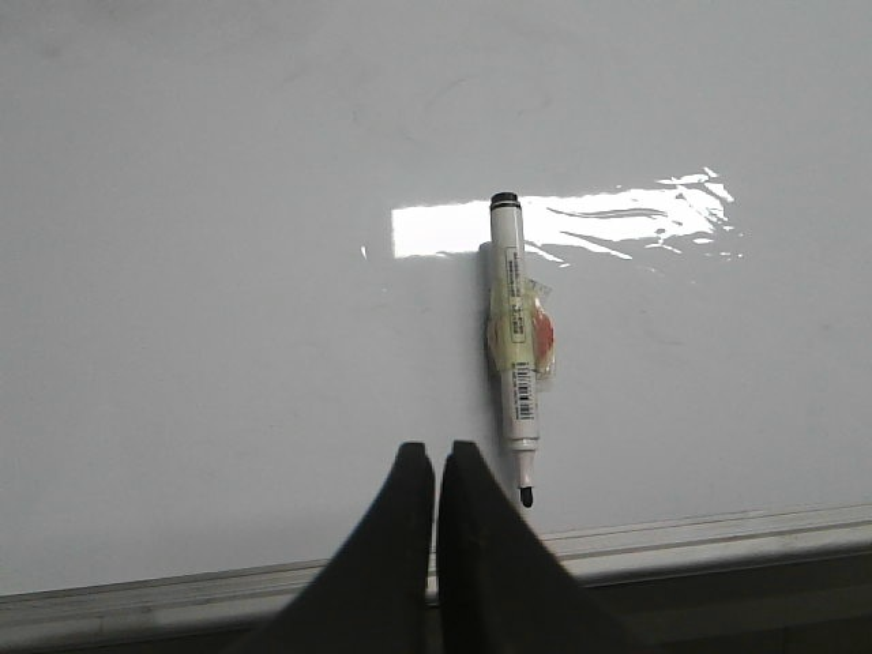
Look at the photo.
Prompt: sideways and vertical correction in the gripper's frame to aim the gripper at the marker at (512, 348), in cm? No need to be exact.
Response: right by 3 and down by 5

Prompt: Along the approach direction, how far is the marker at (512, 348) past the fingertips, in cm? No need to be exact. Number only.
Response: 16

